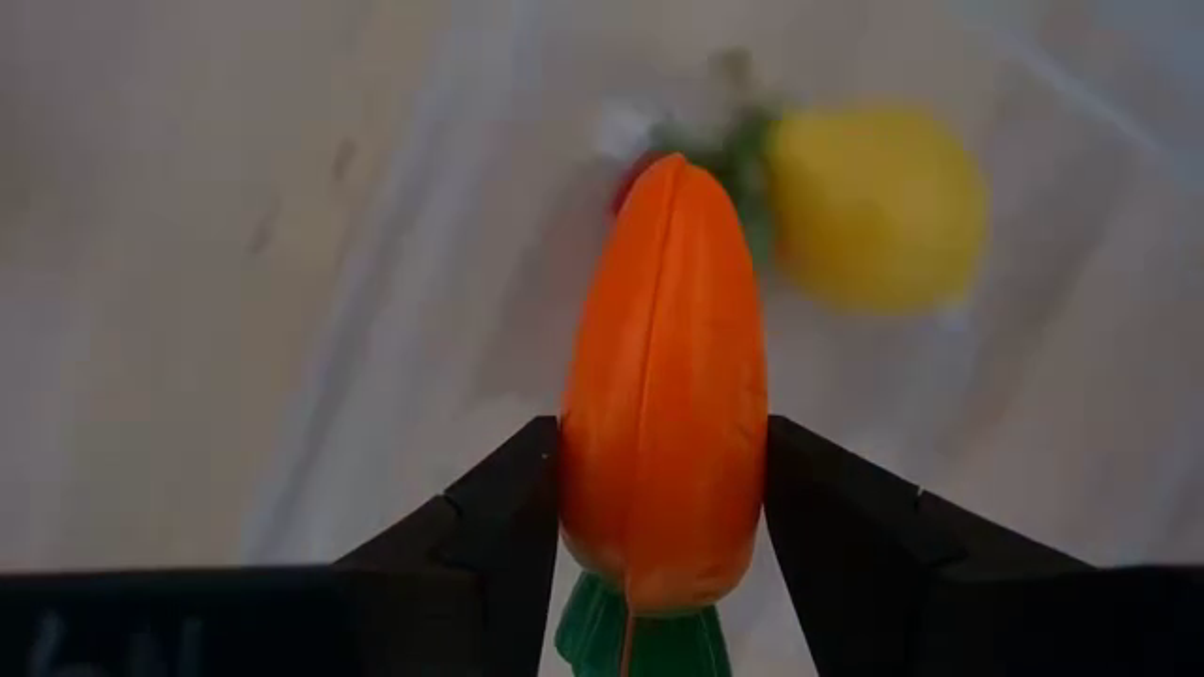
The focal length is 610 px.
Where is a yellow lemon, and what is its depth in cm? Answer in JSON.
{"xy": [875, 179], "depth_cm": 11.3}
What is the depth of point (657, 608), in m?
0.096
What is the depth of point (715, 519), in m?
0.091
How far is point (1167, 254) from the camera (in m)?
0.182
